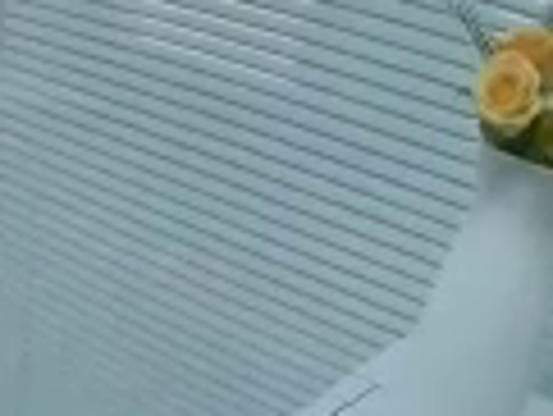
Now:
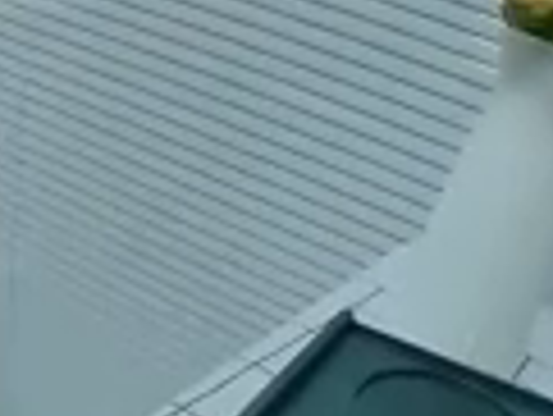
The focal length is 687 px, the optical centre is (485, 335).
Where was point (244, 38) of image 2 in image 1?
[246, 139]
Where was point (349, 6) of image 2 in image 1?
[345, 109]
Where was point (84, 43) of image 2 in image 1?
[94, 140]
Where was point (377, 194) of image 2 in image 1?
[373, 287]
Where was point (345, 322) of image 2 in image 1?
out of view
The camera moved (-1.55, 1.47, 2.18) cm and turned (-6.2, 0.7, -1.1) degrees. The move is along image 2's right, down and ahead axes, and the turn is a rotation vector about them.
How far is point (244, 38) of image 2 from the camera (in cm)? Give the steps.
In image 1: (246, 139)
Lens distortion: too large to triangulate
Depth by eye ≈ 69.4 cm
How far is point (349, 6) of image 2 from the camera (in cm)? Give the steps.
In image 1: (345, 109)
Lens distortion: too large to triangulate
Depth by eye ≈ 65.6 cm
